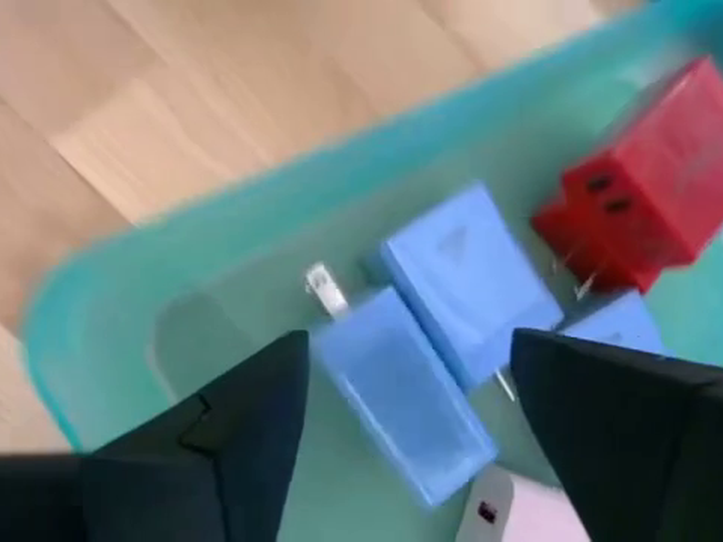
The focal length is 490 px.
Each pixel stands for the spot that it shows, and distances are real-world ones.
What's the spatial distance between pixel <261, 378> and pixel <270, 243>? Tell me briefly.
approx 99 millimeters
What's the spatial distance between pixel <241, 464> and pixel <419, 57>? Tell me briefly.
approx 176 millimeters
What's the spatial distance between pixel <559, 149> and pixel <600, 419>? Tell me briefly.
approx 160 millimeters
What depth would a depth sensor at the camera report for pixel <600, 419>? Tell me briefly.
About 73 millimeters.
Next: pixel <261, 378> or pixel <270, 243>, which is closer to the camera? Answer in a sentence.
Pretty sure it's pixel <261, 378>.
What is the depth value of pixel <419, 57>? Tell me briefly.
Depth: 196 millimeters.
